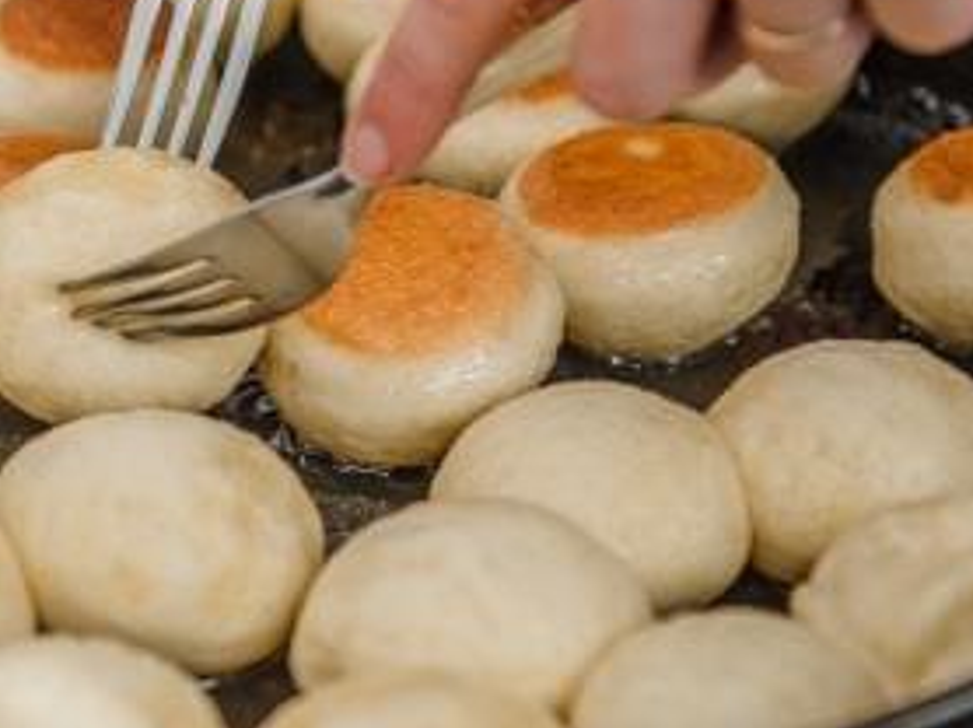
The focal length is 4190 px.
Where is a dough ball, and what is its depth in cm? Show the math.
Position in the image: (467, 600)
Opposite edges: (302, 610), (642, 593)
Size in pixels = √((642 - 302)² + (610 - 593)²) = 340 px
Actual size ≈ 5.8 cm
Depth = focal length × actual size / size in pixels = 4190 × 5.8 / 340 = 71.5 cm
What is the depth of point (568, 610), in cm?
71.8
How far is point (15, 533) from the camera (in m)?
0.752
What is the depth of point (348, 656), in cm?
72.0
